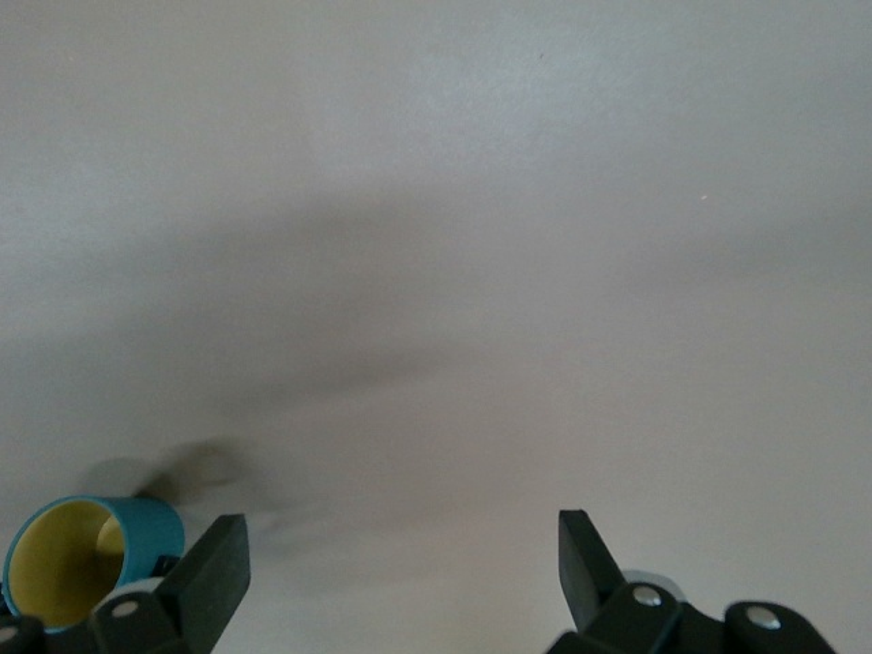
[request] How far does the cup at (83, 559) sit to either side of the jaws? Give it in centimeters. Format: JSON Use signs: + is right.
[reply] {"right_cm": -27}
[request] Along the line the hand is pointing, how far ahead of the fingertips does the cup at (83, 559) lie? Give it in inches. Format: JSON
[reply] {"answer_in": 10}
